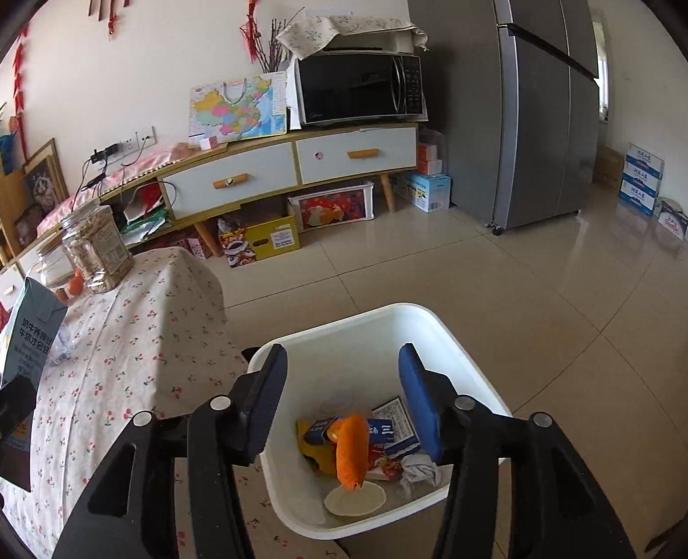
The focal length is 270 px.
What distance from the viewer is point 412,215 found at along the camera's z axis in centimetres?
113.0

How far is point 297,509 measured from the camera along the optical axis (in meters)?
0.18

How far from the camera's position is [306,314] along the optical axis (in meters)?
0.72

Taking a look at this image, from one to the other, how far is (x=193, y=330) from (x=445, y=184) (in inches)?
44.12

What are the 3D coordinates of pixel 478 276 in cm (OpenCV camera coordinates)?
(41.1, -1.1, 77.3)

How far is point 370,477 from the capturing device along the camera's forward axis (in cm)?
34.2

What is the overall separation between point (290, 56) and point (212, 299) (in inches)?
34.63

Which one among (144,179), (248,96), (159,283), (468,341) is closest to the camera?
(159,283)

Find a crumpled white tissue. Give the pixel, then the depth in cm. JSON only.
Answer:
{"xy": [418, 471], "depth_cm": 31.0}

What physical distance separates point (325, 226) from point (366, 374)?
0.82 m

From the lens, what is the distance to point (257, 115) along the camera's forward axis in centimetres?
89.0

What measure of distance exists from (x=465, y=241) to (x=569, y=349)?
1.797 feet

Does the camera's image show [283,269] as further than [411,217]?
No

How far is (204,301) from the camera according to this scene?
16.53 inches

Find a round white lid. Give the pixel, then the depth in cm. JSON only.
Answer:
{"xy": [354, 500], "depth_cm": 28.3}

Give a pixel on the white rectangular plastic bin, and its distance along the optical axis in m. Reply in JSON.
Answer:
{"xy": [438, 325], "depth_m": 0.297}

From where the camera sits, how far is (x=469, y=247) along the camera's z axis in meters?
0.90

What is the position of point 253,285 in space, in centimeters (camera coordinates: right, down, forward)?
(-28.7, 1.7, 84.5)

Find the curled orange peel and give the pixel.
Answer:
(351, 451)

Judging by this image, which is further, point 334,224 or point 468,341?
point 334,224

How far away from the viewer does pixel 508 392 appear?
462mm
